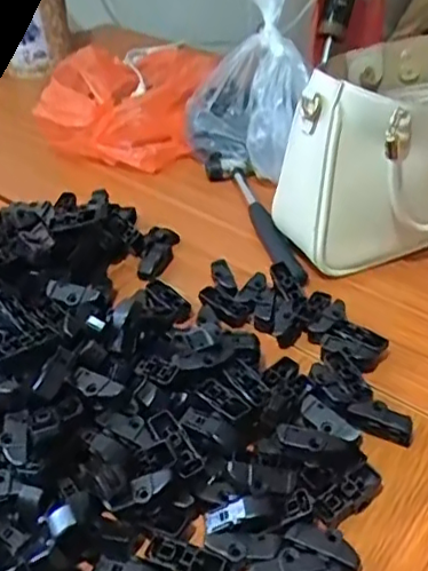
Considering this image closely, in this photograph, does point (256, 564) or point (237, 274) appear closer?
point (256, 564)

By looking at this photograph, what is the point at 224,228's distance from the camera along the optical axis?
0.678 metres

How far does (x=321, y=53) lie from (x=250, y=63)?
33.25 inches

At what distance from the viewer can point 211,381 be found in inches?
18.47

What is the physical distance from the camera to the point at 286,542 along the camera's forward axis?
0.384 metres

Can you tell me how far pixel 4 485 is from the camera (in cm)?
40.5

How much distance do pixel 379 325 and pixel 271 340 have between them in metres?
0.095

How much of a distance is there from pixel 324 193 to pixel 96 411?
10.50 inches

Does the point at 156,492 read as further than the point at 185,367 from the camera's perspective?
No

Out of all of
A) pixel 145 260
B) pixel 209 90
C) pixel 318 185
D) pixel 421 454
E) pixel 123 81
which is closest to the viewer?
pixel 421 454

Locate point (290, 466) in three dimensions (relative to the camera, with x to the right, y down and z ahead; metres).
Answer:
(0.049, 0.117, 0.419)

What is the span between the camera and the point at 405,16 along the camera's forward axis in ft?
5.858

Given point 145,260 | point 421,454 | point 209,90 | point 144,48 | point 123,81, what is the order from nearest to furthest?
point 421,454 < point 145,260 < point 209,90 < point 123,81 < point 144,48

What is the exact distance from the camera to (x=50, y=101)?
80.2 centimetres

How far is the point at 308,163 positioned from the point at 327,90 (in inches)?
2.55

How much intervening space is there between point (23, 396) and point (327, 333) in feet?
0.778

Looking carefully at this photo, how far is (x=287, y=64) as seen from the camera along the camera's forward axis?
0.698 metres

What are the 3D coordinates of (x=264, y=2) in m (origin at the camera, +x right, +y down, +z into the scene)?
(0.055, -0.303, 0.712)

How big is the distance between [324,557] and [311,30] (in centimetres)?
136.5

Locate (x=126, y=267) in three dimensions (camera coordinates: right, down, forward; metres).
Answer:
(-0.083, -0.017, 0.630)

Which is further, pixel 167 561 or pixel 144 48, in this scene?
pixel 144 48

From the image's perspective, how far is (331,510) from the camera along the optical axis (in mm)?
405

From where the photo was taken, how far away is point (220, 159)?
0.748 meters
